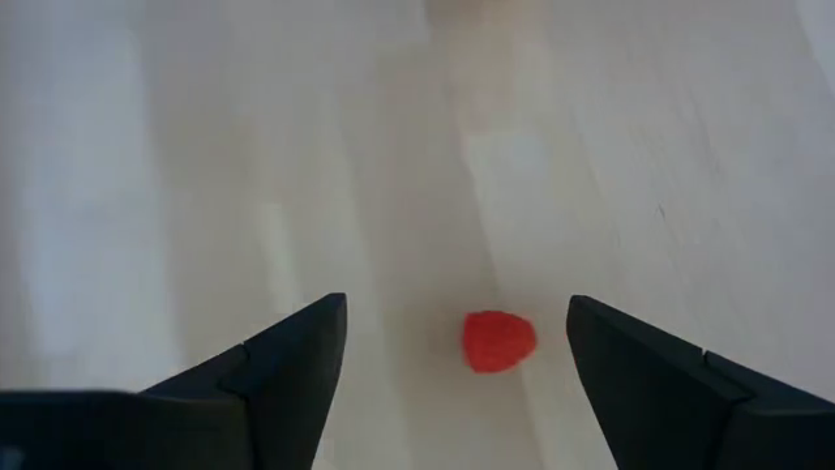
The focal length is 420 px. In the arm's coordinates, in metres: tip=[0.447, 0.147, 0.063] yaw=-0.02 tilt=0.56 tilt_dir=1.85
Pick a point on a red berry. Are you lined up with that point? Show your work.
Red berry: at (497, 341)
Where the gripper would land: (475, 315)
Gap right in the image ~ 0.009 m
Gap up in the image ~ -0.009 m
Image right, in the arm's axes = (cos(yaw), sin(yaw)) = (cos(-0.02), sin(-0.02)) = (1.000, -0.020)
Image up, in the arm's axes = (-sin(yaw), cos(yaw)) = (0.020, 1.000)
Move = gap right * image right + gap up * image up = 0.009 * (1.000, -0.020) + (-0.009) * (0.020, 1.000) = (0.009, -0.009) m
New position = tip + move = (0.447, 0.147) + (0.009, -0.009) = (0.456, 0.138) m
Length of the move = sqrt(0.009**2 + (-0.009)**2) = 0.013 m
Lined up (within 0.02 m)? 0.013 < 0.02, so yes
